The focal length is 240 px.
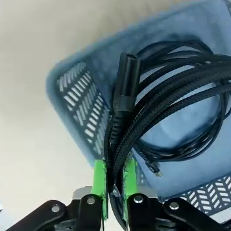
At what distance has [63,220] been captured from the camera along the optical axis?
99mm

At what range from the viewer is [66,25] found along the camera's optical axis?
27.6 centimetres

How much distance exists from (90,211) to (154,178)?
28.2 cm

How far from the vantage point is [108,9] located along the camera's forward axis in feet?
0.873

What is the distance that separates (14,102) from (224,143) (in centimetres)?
32.5

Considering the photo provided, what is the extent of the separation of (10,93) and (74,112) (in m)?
0.165

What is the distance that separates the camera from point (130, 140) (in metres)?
0.138

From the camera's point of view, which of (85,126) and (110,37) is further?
(85,126)

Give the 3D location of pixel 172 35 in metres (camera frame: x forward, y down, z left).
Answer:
(0.274, -0.098, -0.071)

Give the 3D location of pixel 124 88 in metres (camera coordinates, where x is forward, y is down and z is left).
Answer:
(0.128, -0.015, -0.005)

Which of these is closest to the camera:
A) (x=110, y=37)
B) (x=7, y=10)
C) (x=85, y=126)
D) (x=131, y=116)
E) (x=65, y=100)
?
(x=131, y=116)

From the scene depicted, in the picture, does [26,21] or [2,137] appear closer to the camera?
[26,21]

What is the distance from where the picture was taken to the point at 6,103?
0.323 m

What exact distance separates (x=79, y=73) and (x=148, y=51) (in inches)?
3.64

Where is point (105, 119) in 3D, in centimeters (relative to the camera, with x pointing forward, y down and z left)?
(27.9, 0.4, 1.2)

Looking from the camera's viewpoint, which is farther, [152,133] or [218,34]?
[152,133]

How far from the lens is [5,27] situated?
275 mm

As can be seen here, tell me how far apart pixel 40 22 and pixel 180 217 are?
0.272m

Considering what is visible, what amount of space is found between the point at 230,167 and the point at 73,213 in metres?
0.337

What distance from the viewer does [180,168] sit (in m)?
0.360

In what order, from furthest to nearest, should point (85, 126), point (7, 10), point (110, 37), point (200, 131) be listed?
point (200, 131) > point (7, 10) > point (85, 126) > point (110, 37)

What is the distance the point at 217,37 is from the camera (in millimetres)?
273

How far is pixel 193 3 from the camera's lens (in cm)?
14.8
